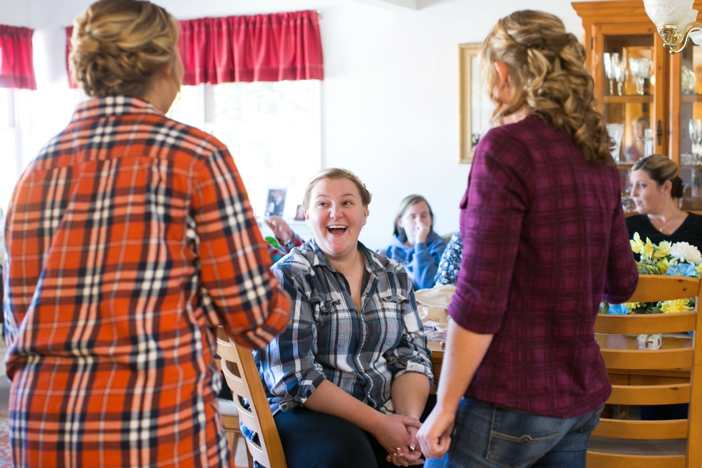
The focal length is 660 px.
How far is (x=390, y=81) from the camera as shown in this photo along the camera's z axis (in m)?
4.45

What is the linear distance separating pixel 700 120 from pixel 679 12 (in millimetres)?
1900

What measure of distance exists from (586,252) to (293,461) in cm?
91

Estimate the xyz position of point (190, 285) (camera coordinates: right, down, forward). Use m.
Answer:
(-0.23, 0.07, 0.95)

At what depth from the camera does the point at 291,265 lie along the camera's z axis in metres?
1.80

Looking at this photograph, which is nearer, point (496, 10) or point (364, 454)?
point (364, 454)

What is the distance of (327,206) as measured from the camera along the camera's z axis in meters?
1.95

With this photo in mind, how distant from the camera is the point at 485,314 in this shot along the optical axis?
979 mm

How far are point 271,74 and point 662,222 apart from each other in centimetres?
267

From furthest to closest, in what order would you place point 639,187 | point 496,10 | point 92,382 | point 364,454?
1. point 496,10
2. point 639,187
3. point 364,454
4. point 92,382

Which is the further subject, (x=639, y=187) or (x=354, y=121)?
(x=354, y=121)

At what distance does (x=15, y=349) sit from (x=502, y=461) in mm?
736

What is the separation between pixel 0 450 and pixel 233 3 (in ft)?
10.5

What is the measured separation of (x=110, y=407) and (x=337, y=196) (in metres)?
1.17

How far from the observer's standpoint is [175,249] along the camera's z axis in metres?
0.92

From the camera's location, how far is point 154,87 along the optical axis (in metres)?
0.99

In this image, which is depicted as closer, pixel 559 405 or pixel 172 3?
pixel 559 405

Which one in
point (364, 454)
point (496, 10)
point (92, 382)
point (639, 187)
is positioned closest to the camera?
point (92, 382)

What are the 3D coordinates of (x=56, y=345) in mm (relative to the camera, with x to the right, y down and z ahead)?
(-390, 147, 875)

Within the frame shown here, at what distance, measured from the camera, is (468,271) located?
1000mm

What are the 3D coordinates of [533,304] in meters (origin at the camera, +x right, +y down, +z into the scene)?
(0.28, 0.11, 1.01)

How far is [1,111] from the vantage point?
16.7 ft

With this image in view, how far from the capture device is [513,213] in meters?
0.97
